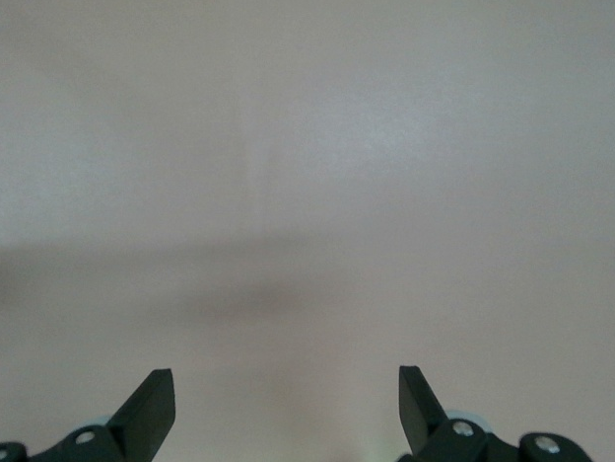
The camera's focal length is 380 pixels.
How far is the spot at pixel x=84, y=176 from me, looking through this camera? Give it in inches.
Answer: 25.1 inches
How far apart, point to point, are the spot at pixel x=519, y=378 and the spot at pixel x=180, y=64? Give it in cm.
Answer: 78.2 centimeters
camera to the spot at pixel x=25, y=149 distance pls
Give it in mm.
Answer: 636 millimeters
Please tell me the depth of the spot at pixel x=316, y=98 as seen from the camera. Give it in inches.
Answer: 23.9 inches
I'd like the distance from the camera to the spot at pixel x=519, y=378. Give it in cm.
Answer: 66.2 centimeters
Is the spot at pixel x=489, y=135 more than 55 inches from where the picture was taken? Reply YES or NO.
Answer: NO
